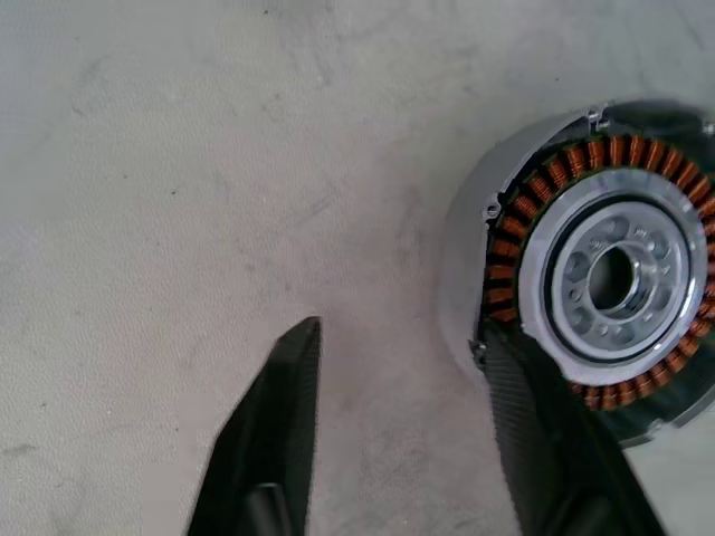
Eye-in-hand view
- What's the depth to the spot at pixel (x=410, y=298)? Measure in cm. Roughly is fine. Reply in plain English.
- The depth is 12 cm.
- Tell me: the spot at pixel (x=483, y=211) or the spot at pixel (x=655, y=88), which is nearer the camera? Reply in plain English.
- The spot at pixel (x=483, y=211) is nearer the lens.
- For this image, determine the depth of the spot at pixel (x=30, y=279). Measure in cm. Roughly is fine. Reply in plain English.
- The spot at pixel (x=30, y=279) sits about 11 cm away.
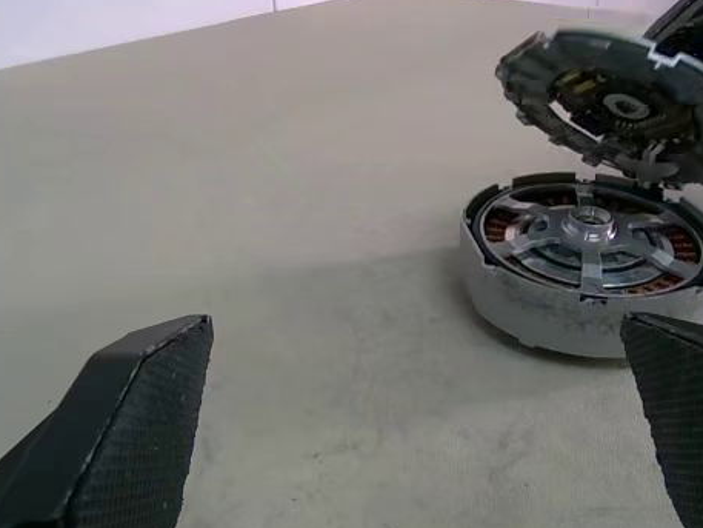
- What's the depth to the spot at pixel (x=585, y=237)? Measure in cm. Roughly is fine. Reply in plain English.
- The depth is 21 cm.
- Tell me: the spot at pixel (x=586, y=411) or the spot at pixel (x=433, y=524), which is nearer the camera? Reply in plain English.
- The spot at pixel (x=433, y=524) is nearer the lens.
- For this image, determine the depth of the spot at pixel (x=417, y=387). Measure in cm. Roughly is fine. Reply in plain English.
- The spot at pixel (x=417, y=387) sits about 18 cm away.
